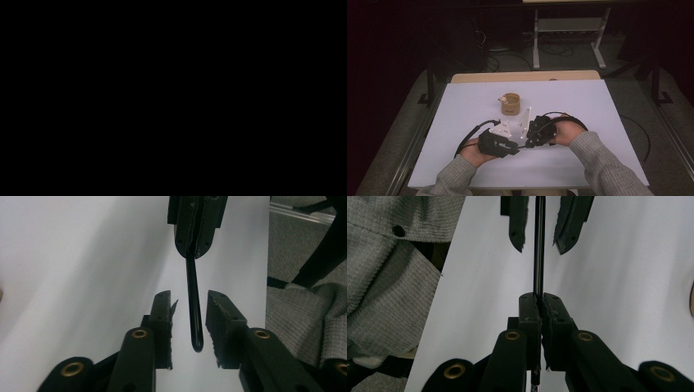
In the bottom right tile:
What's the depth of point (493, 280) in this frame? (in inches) 7.8 in
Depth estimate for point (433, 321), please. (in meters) 0.190 m
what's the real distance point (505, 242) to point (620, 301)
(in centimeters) 14.8 cm
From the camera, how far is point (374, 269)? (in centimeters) 22.0 cm
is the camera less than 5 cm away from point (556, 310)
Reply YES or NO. NO
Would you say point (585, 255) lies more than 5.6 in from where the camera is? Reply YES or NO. YES
